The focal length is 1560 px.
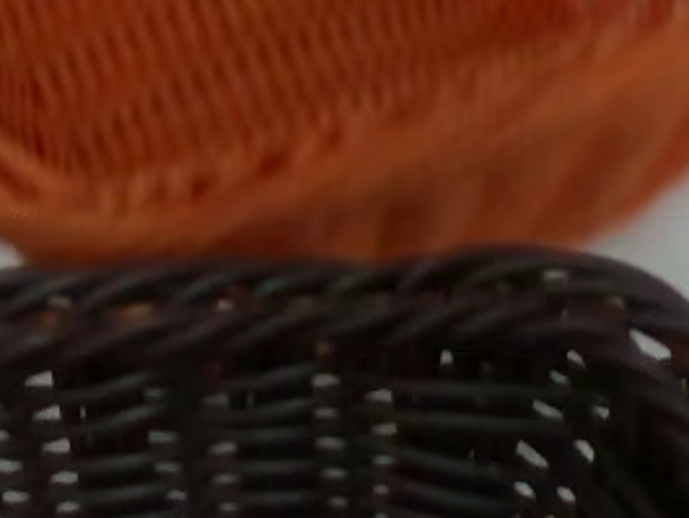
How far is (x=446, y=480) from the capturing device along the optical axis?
9.80 inches

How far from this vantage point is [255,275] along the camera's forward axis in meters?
0.23

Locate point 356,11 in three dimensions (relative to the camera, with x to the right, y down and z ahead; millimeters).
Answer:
(3, -62, 393)

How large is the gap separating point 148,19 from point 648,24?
0.497ft

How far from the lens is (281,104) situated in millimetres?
373

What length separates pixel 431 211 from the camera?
28.8cm

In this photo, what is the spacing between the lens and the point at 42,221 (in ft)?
0.81

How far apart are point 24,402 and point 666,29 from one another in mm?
128

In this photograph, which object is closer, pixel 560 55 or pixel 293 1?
pixel 560 55

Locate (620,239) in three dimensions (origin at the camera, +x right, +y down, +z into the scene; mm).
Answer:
(65, -5, 370)

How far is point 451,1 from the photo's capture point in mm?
398

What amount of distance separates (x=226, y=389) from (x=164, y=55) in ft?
0.53

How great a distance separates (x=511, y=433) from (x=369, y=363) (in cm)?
2.6

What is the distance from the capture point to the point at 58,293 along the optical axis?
0.23m

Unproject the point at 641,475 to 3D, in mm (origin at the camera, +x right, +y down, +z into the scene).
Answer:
(43, 31, 224)

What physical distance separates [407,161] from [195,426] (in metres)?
0.06

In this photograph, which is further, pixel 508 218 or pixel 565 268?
pixel 508 218

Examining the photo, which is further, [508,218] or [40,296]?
[508,218]

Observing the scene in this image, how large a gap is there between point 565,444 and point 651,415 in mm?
22

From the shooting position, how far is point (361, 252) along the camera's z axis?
293mm

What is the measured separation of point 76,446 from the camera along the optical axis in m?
0.24
